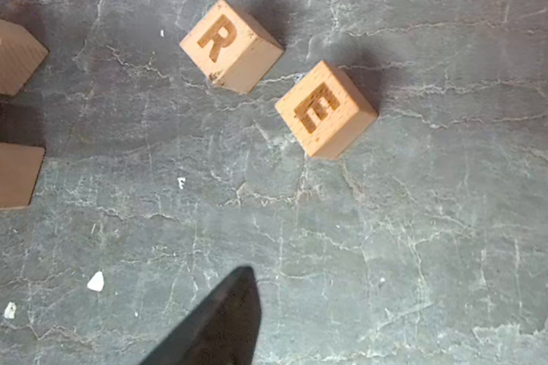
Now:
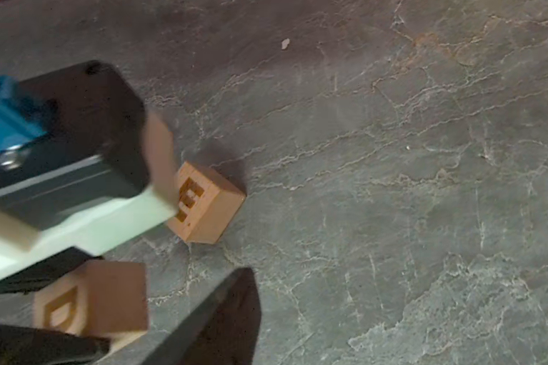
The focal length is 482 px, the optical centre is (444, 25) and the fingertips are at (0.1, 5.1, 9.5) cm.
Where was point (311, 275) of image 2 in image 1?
[440, 236]
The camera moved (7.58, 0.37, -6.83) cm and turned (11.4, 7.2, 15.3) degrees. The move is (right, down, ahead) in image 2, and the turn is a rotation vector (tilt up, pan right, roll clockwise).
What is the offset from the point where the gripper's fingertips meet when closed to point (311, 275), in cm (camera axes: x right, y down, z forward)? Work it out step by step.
Same point in image 1: (440, 236)
Lens distortion: small
With the camera's turn undone = (440, 236) rotated by (-11.4, -7.2, -15.3) degrees = (452, 363)
Disparity in x = 452 − 311 = 141 px
Pixels from centre = 452 − 444 = 8 px
Depth = (focal length × move right − pixels from centre × move ahead) ÷ disparity = (482 × 7.58 − 8 × (-6.83)) ÷ 141 = (3653.56 − (-54.64)) ÷ 141 = 3708.2 ÷ 141 = 26.3 cm
Right of the camera ≈ -7.3 cm
Down from the camera ≈ 12.7 cm
Offset = (right, down, depth) − fingertips = (-7.3, 12.7, 26.3) − (0.1, 5.1, 9.5) = (-7.4, 7.6, 16.8) cm
Between the fingers? no
